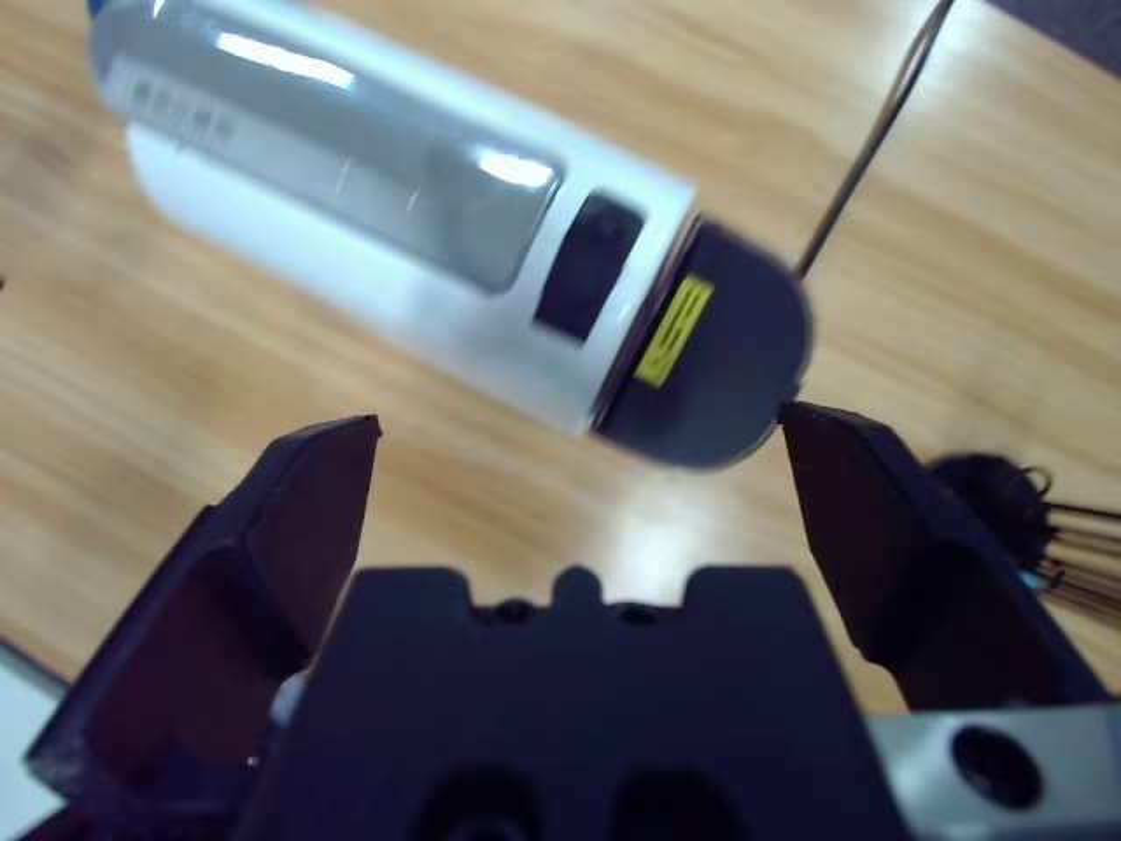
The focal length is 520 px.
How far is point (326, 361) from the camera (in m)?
0.39
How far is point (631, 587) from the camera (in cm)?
39.1
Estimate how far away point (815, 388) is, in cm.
38.1
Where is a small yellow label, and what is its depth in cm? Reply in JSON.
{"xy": [678, 325], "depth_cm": 21.8}
